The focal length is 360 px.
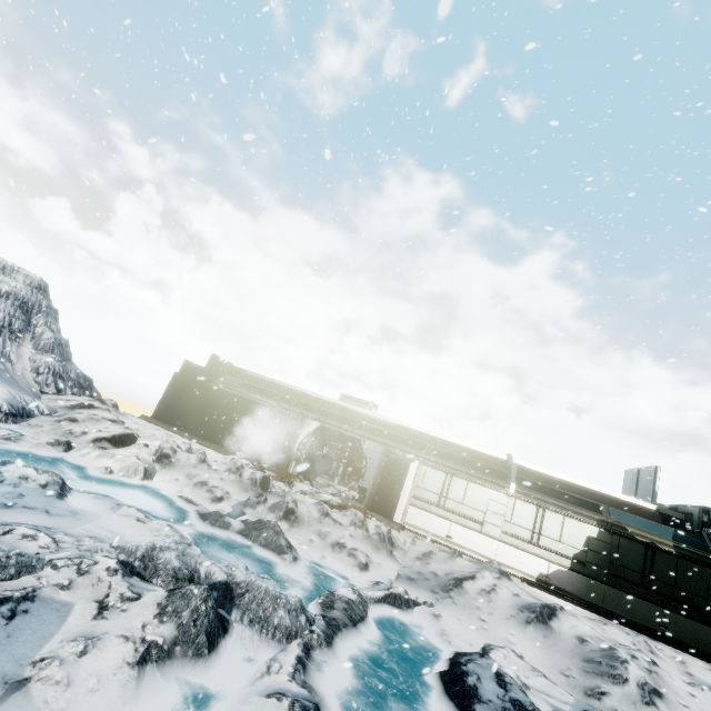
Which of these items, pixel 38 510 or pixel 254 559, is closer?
pixel 38 510

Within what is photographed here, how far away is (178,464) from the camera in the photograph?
12.4m

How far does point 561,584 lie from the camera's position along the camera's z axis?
12.9m

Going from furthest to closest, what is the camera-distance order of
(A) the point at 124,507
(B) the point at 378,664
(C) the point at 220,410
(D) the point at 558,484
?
(C) the point at 220,410
(D) the point at 558,484
(A) the point at 124,507
(B) the point at 378,664

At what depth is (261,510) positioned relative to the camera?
37.4ft

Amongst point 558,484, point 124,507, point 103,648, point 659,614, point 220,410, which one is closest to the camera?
point 103,648

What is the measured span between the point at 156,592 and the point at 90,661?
45.1 inches

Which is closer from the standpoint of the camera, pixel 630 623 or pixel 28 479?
pixel 28 479

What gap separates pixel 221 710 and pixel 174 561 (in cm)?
227

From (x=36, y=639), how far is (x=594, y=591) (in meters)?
15.8

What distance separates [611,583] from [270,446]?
14582mm

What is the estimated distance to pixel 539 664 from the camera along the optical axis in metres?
8.01

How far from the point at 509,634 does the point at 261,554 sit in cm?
642

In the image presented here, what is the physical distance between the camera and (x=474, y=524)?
557 inches

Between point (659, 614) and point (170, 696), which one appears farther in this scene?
point (659, 614)

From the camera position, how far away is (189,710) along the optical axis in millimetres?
3893

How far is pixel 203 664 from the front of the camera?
14.2 feet

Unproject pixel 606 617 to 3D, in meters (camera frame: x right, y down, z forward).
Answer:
(8.66, 9.04, 12.29)

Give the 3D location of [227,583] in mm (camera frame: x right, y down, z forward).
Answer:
(-2118, 3768, 5867)

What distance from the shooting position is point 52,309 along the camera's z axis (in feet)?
59.4

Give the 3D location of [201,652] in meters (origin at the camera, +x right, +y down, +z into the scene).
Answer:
(-1.89, 3.65, 4.36)

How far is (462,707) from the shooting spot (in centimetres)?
534

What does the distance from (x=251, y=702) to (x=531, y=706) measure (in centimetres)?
463
